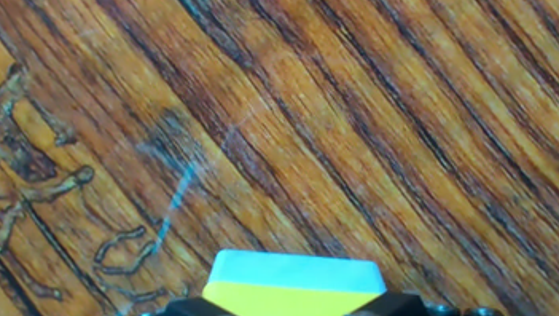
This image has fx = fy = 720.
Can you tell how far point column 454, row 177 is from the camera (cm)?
The depth is 31.0 centimeters.
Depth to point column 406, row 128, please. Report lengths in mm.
The depth is 308 millimeters.
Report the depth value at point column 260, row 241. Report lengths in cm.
31.4 centimeters or so.
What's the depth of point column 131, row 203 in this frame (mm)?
It's about 312 millimeters away.
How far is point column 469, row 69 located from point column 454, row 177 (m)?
Approximately 0.047 meters.
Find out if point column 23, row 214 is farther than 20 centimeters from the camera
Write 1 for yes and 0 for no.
1
